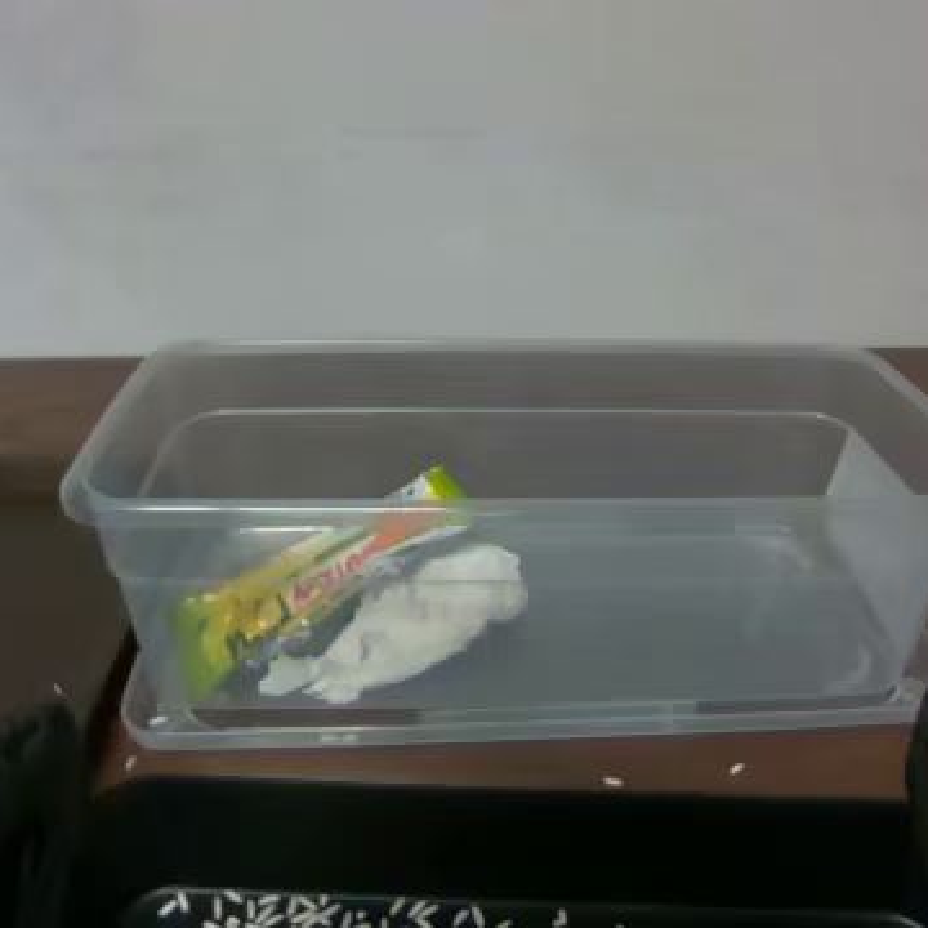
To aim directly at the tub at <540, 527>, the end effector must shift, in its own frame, down.
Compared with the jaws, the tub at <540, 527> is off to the right.
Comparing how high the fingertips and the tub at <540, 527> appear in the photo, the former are lower.
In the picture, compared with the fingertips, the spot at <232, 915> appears lower.
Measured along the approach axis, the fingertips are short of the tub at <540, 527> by 16.6 centimetres.
